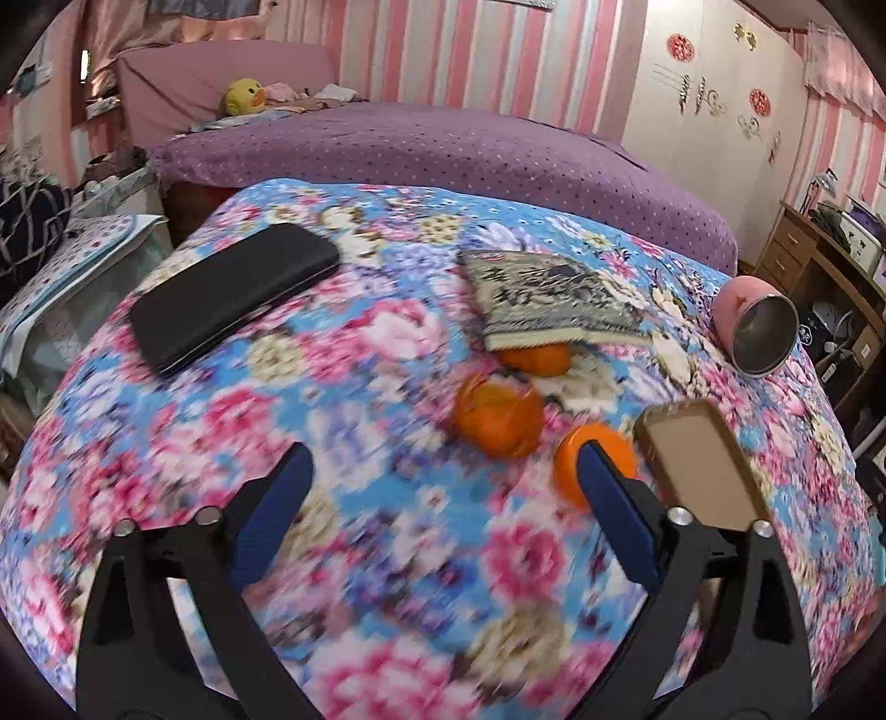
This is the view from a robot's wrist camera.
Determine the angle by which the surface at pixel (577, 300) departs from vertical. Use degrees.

86

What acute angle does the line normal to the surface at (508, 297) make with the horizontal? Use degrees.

72

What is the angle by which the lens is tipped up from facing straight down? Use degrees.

44

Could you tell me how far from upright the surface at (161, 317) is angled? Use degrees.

85

